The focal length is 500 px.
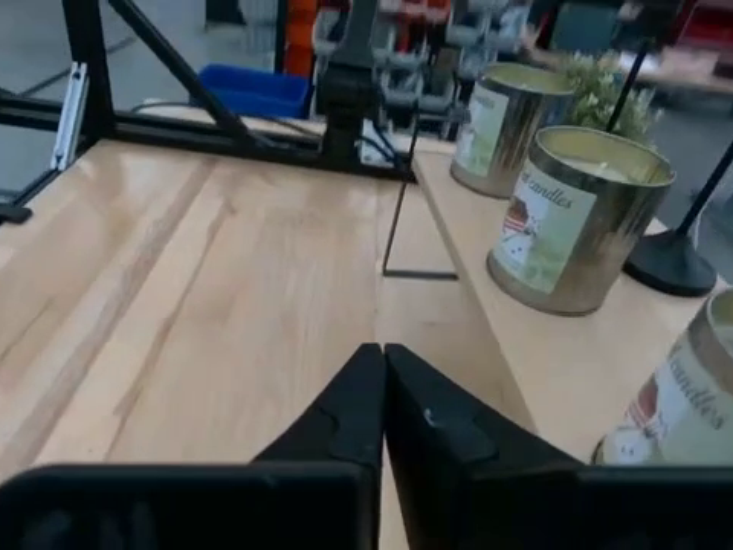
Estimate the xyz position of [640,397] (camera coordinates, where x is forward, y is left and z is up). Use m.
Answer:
(0.200, -0.107, -0.048)

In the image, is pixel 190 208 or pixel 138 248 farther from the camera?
pixel 190 208

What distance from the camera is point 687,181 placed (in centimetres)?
305.0

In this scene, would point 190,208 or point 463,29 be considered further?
point 463,29

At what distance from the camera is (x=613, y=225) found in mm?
269

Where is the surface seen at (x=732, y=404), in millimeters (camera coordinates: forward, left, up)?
(157, -110, -39)

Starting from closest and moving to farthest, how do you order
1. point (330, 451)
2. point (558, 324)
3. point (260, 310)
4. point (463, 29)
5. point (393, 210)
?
1. point (330, 451)
2. point (558, 324)
3. point (260, 310)
4. point (393, 210)
5. point (463, 29)

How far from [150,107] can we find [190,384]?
1.937 ft

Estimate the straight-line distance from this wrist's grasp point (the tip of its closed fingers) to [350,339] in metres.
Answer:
0.362

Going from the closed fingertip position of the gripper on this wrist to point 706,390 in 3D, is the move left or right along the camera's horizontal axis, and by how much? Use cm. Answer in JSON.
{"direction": "right", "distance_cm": 10.5}

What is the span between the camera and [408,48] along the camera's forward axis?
212.8cm

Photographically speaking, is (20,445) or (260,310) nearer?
(20,445)

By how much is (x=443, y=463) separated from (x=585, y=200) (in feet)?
0.764

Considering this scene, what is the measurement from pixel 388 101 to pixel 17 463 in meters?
2.132

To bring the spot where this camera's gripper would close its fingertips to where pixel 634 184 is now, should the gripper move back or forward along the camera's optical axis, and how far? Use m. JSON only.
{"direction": "forward", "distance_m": 0.147}

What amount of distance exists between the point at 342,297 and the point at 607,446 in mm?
329

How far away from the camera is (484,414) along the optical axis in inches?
2.85

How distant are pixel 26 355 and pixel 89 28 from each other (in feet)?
1.527

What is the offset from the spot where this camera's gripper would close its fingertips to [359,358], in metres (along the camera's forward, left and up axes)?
(-0.013, 0.004, 0.003)

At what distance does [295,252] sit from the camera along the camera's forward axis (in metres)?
0.565

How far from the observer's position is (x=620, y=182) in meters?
0.256

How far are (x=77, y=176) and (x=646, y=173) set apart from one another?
0.633 metres

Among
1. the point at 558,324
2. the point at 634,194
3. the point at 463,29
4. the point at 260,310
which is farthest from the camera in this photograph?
the point at 463,29

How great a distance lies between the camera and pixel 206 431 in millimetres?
366

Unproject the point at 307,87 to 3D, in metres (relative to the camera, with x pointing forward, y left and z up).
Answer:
(2.293, 0.280, 0.873)

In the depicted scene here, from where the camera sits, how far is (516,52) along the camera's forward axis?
2.116m

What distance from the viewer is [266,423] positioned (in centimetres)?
38.1
